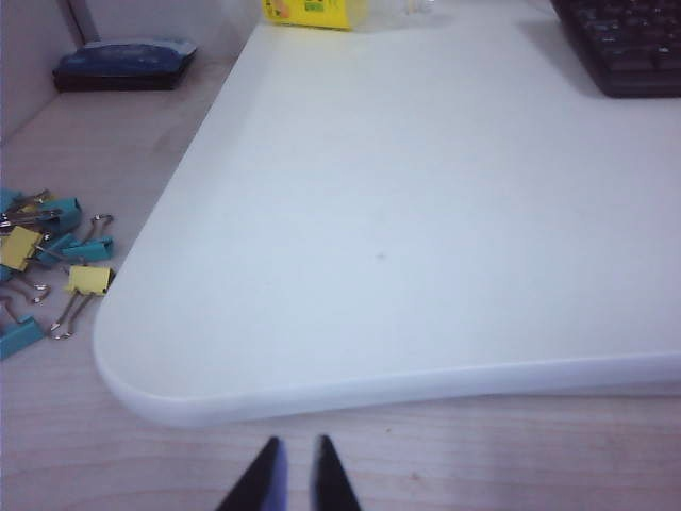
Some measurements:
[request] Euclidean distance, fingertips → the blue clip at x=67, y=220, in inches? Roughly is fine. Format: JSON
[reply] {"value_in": 12}
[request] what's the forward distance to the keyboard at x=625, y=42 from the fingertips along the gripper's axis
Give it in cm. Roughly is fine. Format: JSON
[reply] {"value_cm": 29}
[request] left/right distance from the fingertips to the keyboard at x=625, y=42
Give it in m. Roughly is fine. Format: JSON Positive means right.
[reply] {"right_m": 0.19}
